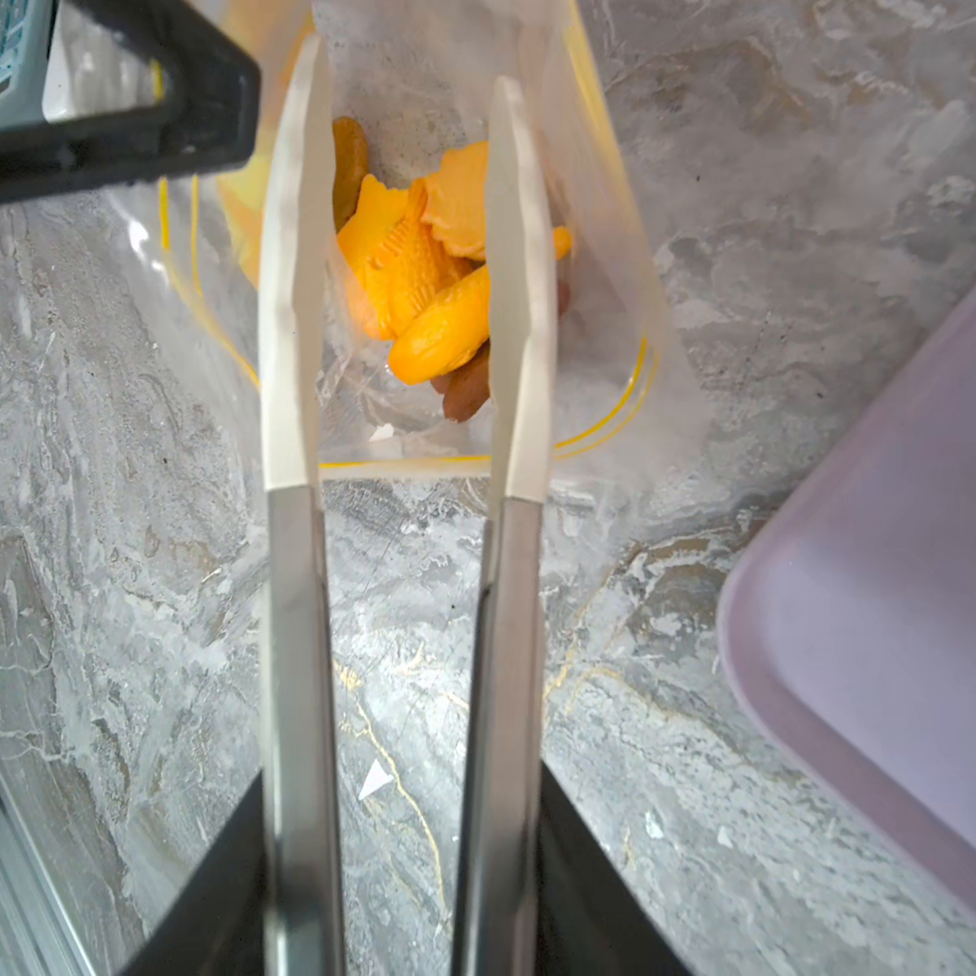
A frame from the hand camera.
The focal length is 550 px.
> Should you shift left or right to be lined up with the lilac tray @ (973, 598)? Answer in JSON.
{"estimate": "right"}
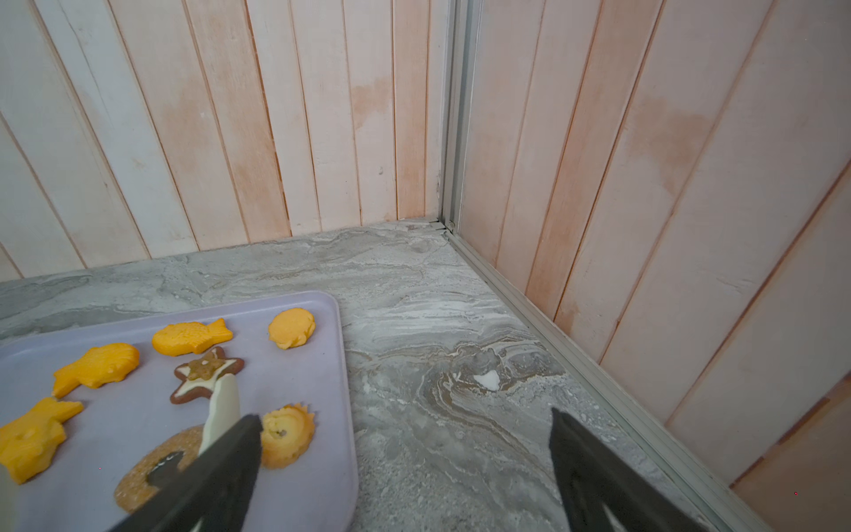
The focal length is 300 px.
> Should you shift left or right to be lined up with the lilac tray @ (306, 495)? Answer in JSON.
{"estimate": "left"}
